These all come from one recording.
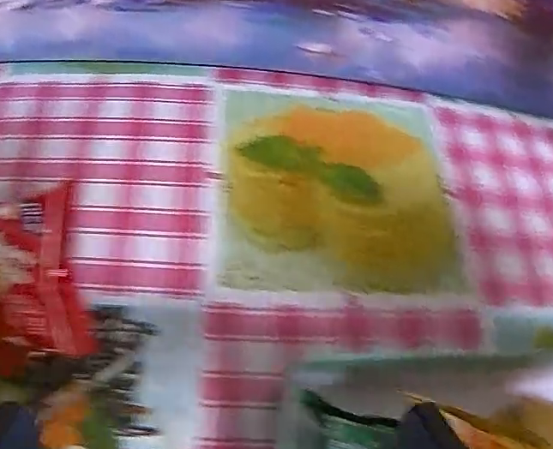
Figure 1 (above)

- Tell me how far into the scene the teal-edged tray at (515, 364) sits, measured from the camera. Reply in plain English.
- Looking through the camera, the teal-edged tray at (515, 364) is about 7.6 inches away.
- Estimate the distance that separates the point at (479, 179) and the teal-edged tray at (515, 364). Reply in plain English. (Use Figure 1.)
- Taking depth into account, the point at (479, 179) and the teal-edged tray at (515, 364) are 4.3 inches apart.
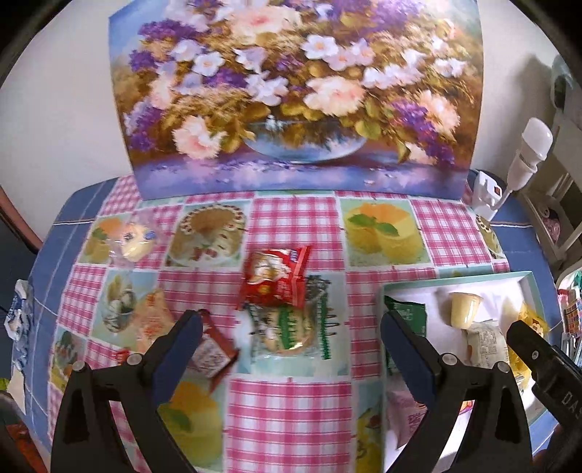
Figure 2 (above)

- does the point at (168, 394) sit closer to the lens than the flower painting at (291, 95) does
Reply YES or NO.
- YES
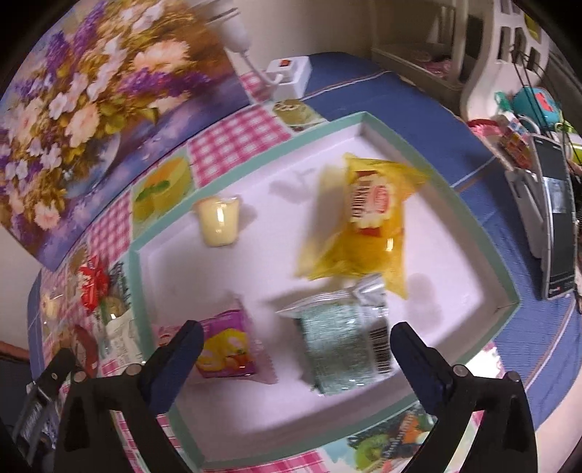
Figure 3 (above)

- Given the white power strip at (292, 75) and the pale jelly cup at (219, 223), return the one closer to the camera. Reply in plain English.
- Depth-wise, of the white power strip at (292, 75) and the pale jelly cup at (219, 223), the nearer is the pale jelly cup.
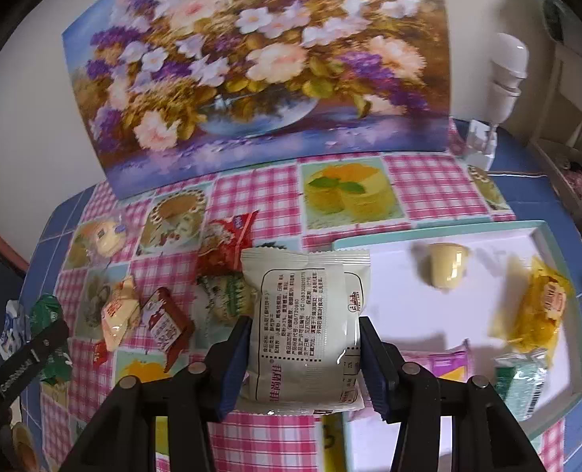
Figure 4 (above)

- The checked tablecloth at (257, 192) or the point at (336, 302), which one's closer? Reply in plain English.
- Checking the point at (336, 302) against the checked tablecloth at (257, 192), the one with less depth is the point at (336, 302).
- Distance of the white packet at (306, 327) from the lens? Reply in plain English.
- Relative to the camera, the white packet at (306, 327) sits at a depth of 3.8 inches.
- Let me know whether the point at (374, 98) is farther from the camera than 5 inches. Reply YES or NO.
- YES
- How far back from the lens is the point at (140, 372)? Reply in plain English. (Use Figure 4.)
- From the look of it, the point at (140, 372) is 8.1 inches from the camera.
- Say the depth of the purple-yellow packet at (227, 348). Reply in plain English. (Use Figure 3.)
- The depth at the purple-yellow packet at (227, 348) is 5.3 inches.
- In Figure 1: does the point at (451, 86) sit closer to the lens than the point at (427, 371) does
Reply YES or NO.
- NO
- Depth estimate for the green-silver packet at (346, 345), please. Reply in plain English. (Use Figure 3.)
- The estimated depth of the green-silver packet at (346, 345) from the camera is 4.8 inches.
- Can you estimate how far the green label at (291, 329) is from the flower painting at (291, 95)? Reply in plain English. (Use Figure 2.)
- The distance from the flower painting at (291, 95) to the green label at (291, 329) is 11.0 inches.
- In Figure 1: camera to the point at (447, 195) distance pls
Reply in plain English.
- From the lens, the point at (447, 195) is about 10.1 inches away.
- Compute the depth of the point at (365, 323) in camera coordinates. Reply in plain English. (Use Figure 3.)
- The point at (365, 323) lies at roughly 4.7 inches from the camera.
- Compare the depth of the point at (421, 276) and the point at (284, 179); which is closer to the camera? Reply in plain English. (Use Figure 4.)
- Looking at the point at (421, 276) and the point at (284, 179), what sits nearer the lens is the point at (421, 276).
